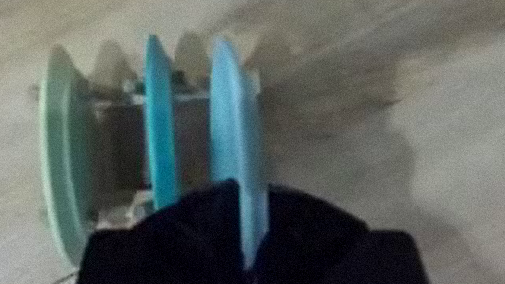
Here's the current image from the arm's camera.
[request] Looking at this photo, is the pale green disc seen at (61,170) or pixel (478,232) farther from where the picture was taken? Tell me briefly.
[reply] Pixel (478,232), by depth.
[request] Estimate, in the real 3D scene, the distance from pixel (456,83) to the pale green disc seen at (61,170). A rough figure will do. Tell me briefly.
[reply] The distance is about 237 millimetres.
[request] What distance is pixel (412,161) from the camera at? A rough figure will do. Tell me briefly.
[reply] Its depth is about 357 millimetres.
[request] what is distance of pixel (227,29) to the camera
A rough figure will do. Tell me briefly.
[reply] It's roughly 362 millimetres from the lens.
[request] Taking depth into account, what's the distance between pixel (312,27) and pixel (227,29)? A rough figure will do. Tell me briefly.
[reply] About 52 millimetres, straight-line.
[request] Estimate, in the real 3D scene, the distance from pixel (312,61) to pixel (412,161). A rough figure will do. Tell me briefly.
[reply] 87 millimetres
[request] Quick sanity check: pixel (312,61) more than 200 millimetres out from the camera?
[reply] yep
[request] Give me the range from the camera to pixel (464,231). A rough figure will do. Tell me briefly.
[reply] I'd estimate 356 millimetres.
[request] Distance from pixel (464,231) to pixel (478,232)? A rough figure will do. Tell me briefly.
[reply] It's about 9 millimetres.
